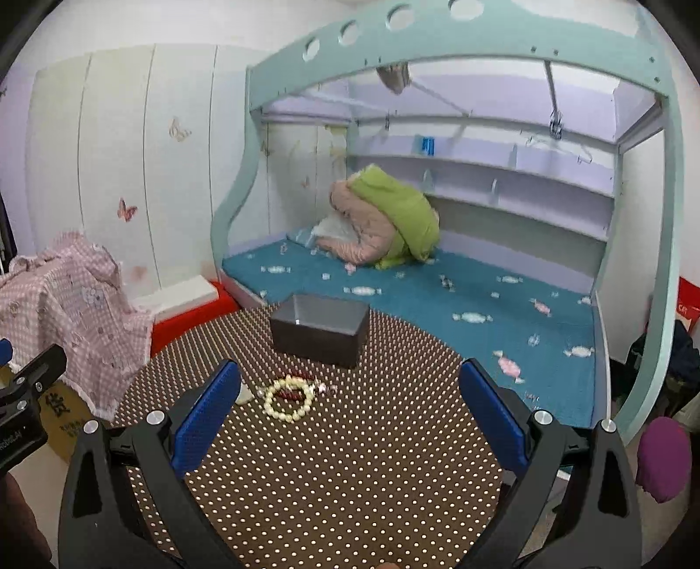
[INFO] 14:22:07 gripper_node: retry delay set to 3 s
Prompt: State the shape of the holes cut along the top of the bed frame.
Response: The holes along the top of the frame are round.

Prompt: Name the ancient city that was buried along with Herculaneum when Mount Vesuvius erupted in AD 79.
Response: Pompeii

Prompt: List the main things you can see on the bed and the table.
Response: Green and pink bedding, grey box, beaded bracelets

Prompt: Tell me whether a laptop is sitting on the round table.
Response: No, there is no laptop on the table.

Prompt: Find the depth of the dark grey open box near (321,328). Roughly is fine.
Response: Around 39 cm

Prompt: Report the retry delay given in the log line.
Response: The retry delay is 3 s.

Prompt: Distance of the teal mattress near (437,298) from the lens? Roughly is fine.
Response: Around 118 cm

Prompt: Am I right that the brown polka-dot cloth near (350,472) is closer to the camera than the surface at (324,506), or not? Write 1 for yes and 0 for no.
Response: 0

